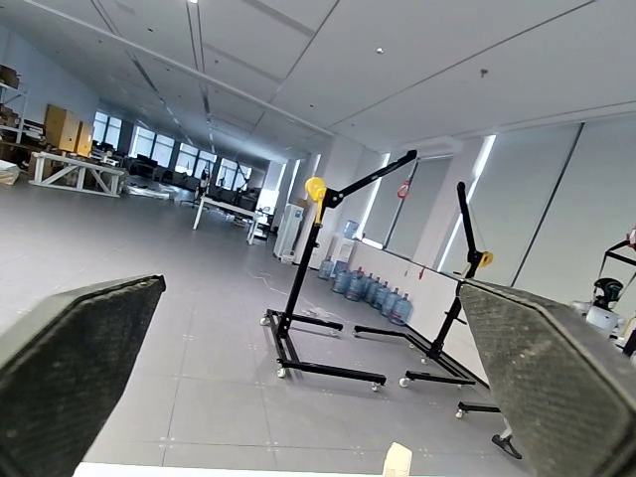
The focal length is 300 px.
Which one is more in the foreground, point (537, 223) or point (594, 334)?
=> point (594, 334)
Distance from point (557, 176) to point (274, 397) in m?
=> 2.92
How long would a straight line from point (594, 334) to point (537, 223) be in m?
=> 3.27
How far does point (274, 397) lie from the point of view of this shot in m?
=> 1.75
